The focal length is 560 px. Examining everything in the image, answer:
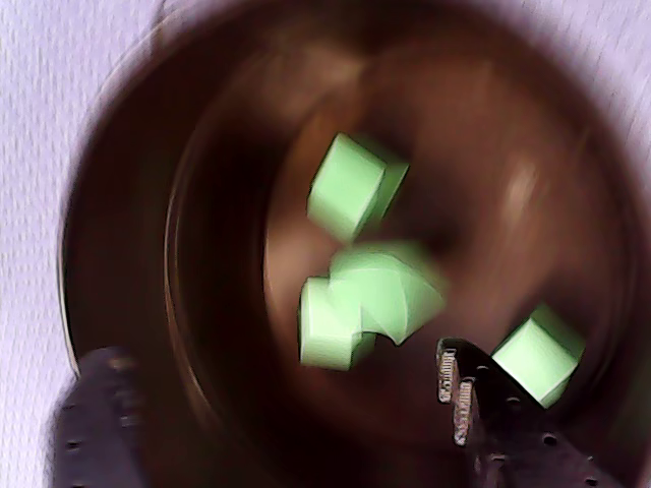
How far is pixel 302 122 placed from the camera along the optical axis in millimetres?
202

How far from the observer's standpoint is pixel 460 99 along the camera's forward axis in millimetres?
191

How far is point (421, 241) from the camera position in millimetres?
199

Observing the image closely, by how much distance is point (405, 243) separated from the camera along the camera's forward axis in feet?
0.659

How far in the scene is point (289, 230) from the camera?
8.30 inches

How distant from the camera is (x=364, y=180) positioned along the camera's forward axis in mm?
177
